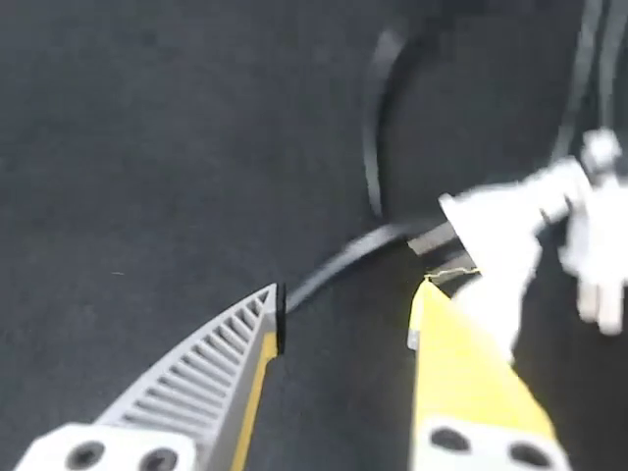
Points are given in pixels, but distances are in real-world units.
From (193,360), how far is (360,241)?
0.251 feet

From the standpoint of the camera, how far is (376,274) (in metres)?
0.15

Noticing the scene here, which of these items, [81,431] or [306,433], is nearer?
[81,431]

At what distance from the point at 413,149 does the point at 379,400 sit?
8.8 cm

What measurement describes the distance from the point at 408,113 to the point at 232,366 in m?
0.10

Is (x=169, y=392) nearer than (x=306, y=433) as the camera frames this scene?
Yes

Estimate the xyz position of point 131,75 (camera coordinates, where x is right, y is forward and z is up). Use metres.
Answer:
(-0.064, 0.166, 0.057)

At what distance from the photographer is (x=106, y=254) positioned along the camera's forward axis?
16.8cm

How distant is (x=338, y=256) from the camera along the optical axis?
6.18 inches

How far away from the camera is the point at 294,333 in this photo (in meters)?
0.16

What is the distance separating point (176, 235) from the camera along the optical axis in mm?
164

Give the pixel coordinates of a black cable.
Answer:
[339,263]

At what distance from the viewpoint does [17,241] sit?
6.77 inches

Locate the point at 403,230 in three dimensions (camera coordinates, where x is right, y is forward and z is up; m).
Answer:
(0.035, 0.154, 0.000)

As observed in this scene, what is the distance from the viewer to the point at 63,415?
0.17 meters

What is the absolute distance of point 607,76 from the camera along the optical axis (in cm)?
14.7

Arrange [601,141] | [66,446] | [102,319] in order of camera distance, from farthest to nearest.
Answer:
[102,319] > [601,141] > [66,446]

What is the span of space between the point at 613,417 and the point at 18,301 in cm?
21.6

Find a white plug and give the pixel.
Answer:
(496, 236)
